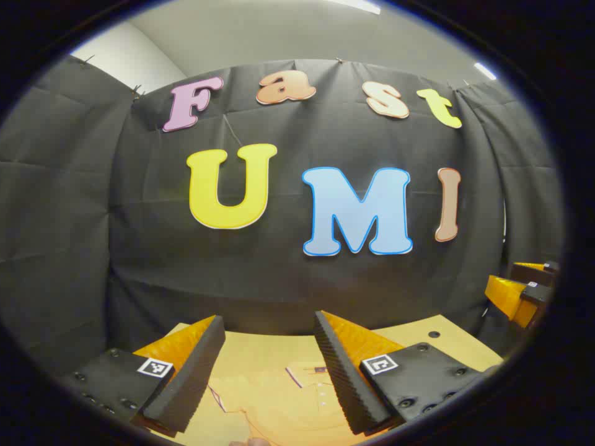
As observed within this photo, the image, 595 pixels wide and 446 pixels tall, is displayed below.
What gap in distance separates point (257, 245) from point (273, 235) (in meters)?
0.070

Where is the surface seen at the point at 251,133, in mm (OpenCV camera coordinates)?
(-197, -468, 804)

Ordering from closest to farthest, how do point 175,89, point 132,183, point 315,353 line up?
point 315,353
point 132,183
point 175,89

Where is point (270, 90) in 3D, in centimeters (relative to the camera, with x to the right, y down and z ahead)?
(-11.4, -83.3, 86.0)

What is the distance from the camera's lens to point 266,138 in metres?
0.790

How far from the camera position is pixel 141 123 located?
87.0 cm

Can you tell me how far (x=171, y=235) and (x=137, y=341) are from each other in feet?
2.468

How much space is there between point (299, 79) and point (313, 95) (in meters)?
0.206

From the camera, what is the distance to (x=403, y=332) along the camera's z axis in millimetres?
622

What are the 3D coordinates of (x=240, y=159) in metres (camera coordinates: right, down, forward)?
(-0.236, -0.309, 0.776)

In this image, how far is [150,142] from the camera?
83.9 cm

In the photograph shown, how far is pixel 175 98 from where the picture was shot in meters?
0.881

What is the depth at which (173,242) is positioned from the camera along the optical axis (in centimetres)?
70.6

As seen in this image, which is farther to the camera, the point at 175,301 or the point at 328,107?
the point at 328,107

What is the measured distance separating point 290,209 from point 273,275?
0.280 meters

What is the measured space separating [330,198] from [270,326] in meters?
0.601

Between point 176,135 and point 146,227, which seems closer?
point 146,227

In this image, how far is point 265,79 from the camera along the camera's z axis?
2.879 feet

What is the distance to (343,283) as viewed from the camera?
686mm

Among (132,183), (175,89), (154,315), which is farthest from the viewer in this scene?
(175,89)

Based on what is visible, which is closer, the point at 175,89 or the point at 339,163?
the point at 339,163

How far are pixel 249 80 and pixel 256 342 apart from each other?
60.30 inches

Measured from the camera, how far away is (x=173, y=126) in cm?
85.7
